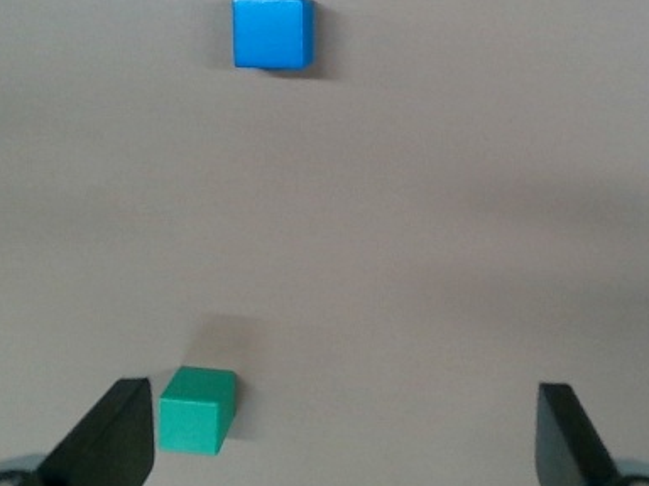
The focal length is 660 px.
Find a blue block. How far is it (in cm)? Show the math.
Location: (272, 24)
Edge pixels: (234, 33), (313, 33)
Apparent span = 313 - 234 = 79 px
Actual span: about 5.6 cm
Depth = focal length * actual span / apparent span = 660 * 5.6 / 79 = 46.8 cm
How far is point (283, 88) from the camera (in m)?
0.512
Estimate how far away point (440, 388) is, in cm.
56.4
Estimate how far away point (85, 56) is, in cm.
51.1
